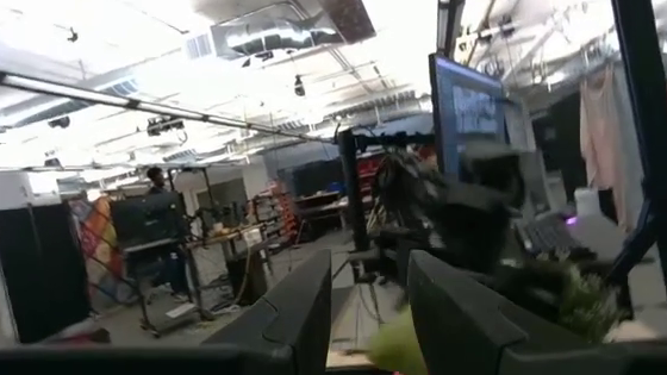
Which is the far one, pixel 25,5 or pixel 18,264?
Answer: The more distant is pixel 18,264.
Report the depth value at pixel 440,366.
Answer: Close to 0.08 m.
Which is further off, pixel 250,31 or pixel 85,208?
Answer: Probably pixel 85,208.
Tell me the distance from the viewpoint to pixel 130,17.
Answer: Roughly 3.34 m.
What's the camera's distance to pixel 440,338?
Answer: About 0.08 m from the camera.
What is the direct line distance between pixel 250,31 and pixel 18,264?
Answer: They're about 3.42 m apart.
